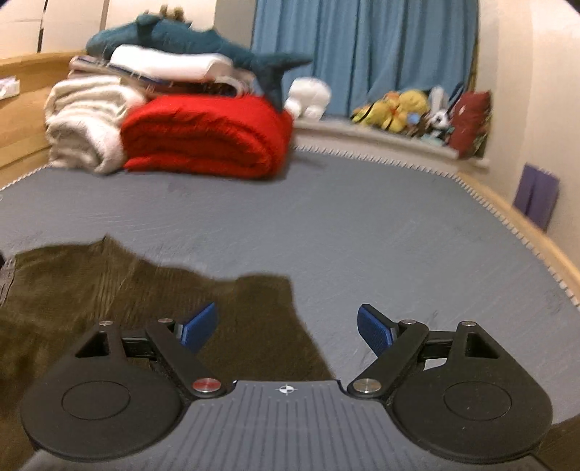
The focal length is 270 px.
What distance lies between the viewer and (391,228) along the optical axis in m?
0.60

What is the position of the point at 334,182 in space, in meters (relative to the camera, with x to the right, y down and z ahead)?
(0.145, -0.200, 0.856)

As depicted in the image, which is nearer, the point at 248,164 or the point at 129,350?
the point at 129,350

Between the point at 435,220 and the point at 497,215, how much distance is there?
1.287ft

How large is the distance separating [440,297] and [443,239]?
0.24 metres

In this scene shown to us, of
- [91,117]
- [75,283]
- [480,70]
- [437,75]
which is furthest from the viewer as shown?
[437,75]

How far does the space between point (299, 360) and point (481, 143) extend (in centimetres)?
139.0

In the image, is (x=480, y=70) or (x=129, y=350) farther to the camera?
(x=480, y=70)

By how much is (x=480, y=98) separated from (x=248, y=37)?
149.2cm

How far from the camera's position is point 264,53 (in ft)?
5.15

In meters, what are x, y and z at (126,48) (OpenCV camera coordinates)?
(-0.684, -0.821, 0.751)

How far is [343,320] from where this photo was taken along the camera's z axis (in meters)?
0.35

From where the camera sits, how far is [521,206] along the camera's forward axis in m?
0.83

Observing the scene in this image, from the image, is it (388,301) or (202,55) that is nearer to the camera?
(388,301)

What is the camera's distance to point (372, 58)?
147.9 centimetres

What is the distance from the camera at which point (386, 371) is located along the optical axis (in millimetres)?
63

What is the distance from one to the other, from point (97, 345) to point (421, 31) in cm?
222.2

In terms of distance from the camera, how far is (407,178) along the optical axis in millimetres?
1021

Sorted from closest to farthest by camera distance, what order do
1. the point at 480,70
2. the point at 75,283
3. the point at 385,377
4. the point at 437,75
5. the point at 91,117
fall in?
the point at 385,377
the point at 75,283
the point at 91,117
the point at 480,70
the point at 437,75

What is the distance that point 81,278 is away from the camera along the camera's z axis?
13.08 inches

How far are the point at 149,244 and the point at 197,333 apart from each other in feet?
1.43

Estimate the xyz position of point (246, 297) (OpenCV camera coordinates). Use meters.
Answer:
(-0.056, 0.069, 0.347)

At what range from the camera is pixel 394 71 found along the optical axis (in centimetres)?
147.1
